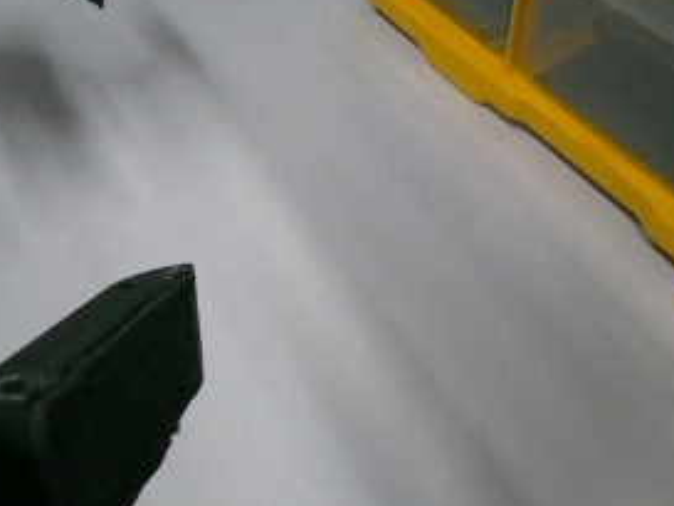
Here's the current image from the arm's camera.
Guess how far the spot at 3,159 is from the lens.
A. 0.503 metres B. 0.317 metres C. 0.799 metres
B.
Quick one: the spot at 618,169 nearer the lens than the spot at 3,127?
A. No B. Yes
B.
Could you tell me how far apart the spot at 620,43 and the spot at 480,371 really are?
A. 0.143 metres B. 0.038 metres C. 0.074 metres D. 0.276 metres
A.
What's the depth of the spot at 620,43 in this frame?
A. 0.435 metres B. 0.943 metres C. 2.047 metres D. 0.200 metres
D.
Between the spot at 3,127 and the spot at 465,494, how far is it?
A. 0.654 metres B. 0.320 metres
B.
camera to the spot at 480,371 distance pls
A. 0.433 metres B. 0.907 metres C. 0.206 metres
C.
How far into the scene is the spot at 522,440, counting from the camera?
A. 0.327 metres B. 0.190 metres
B.
